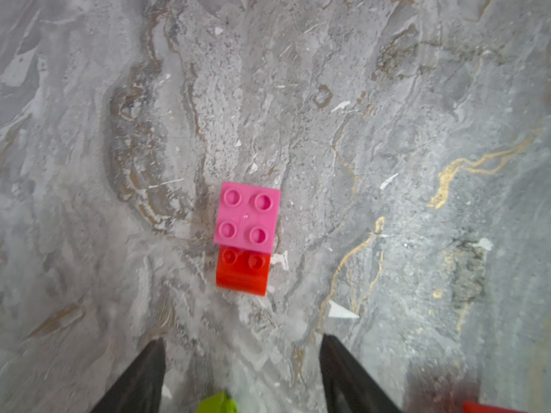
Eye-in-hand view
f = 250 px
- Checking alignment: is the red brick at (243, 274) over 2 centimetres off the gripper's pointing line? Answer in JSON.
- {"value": false}
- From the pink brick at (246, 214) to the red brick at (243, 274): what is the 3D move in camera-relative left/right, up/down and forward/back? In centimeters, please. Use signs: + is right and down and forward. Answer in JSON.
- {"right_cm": -0.2, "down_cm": 3.2, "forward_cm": 1.4}
